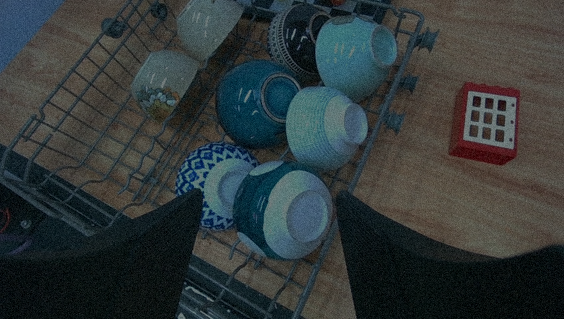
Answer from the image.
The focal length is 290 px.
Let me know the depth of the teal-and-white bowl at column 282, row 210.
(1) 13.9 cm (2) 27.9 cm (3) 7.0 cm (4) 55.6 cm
2
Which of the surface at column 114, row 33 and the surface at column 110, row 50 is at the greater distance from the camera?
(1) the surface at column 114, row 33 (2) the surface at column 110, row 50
2
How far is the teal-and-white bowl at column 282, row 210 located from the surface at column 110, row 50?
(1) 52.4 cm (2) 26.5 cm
1
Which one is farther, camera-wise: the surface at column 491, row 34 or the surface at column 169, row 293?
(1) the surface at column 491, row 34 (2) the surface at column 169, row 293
1
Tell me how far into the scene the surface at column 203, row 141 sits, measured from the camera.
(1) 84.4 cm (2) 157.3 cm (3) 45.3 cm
3
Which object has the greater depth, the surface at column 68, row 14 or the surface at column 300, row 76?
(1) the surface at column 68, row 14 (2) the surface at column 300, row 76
1
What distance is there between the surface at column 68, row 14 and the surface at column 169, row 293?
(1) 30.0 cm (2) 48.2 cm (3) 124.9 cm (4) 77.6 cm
4
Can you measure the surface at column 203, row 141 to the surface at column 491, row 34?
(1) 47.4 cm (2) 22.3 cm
1
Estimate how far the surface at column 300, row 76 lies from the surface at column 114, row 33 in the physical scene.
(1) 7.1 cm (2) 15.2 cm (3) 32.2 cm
3
